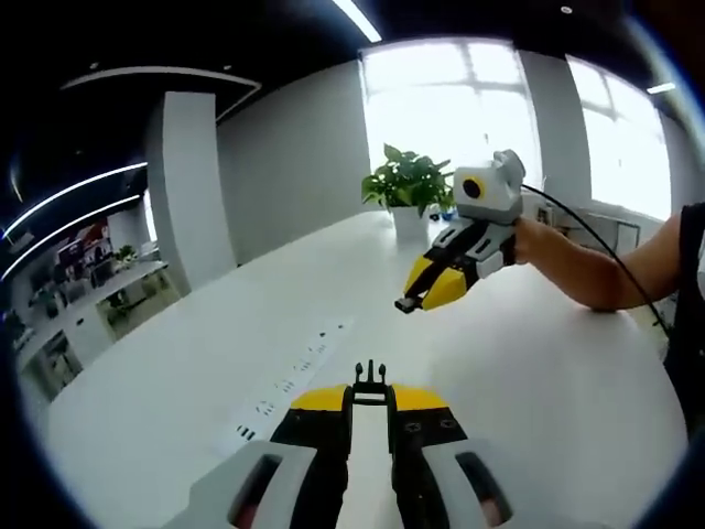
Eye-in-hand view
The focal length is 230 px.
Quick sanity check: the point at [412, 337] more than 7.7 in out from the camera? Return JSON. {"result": true}
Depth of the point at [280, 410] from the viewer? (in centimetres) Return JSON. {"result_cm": 23.0}
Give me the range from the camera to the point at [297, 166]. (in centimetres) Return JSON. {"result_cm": 239.3}
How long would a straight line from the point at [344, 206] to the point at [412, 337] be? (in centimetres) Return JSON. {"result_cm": 227.7}
